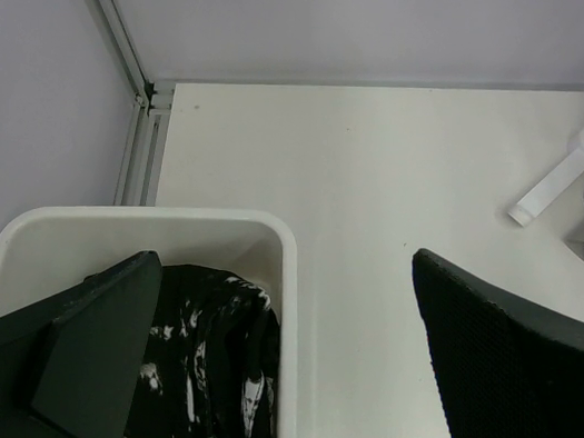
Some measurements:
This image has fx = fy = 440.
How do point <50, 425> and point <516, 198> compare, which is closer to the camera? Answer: Point <50, 425>
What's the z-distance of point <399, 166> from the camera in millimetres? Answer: 620 millimetres
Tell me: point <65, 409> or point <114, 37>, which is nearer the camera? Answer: Point <65, 409>
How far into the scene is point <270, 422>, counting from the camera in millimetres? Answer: 340 millimetres
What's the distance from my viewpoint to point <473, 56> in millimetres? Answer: 647 millimetres
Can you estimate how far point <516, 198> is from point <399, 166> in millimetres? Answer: 163 millimetres
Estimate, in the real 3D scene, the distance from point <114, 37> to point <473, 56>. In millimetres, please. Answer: 526 millimetres
